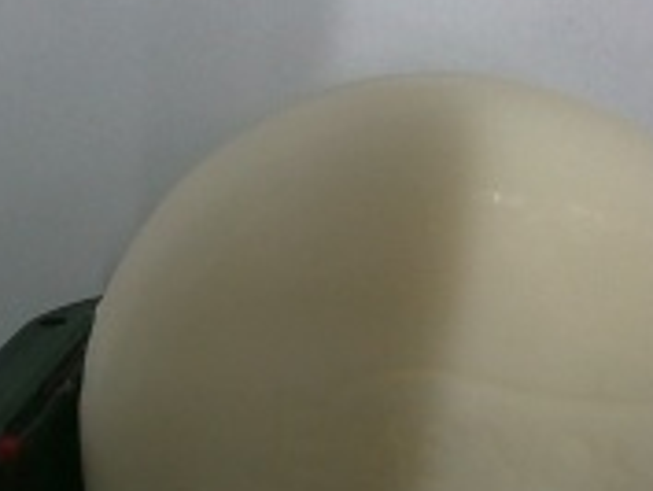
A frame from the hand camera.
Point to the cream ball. <448, 419>
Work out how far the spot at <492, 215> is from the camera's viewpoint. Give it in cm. 6
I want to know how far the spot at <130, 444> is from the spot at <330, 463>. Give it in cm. 2
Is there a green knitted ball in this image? No
